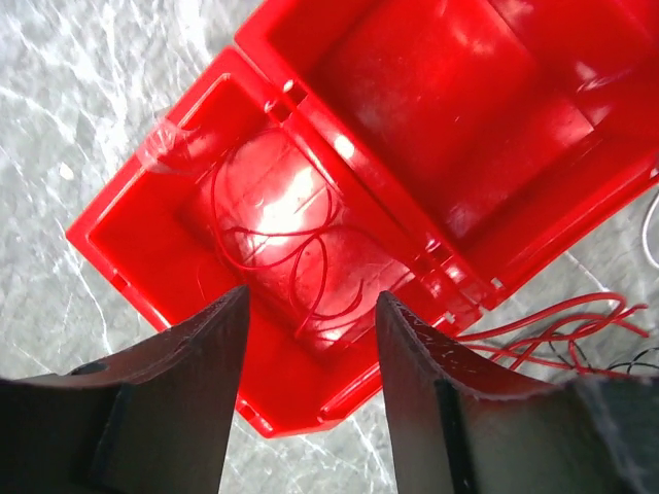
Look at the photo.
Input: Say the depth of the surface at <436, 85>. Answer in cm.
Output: ~23 centimeters
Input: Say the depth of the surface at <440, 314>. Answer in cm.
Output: ~21 centimeters
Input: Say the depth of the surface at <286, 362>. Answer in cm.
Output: ~25 centimeters
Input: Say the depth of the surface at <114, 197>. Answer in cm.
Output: ~18 centimeters
